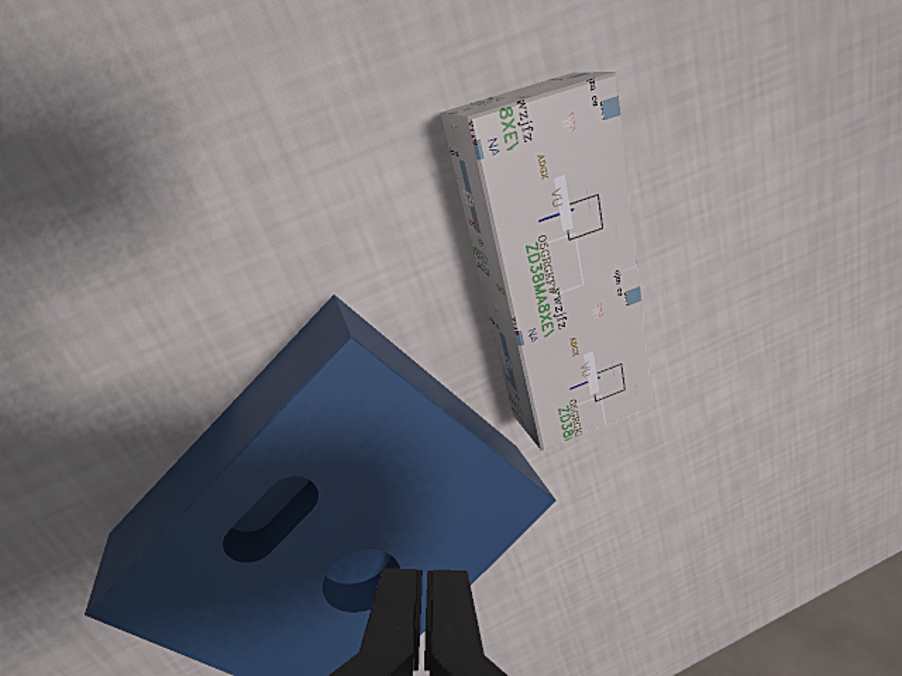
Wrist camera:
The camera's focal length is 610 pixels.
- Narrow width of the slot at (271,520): 14 mm
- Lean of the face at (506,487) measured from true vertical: 90 deg
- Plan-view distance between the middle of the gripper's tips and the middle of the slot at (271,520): 34 mm
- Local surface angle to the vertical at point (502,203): 90 deg
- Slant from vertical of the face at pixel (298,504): 1 deg
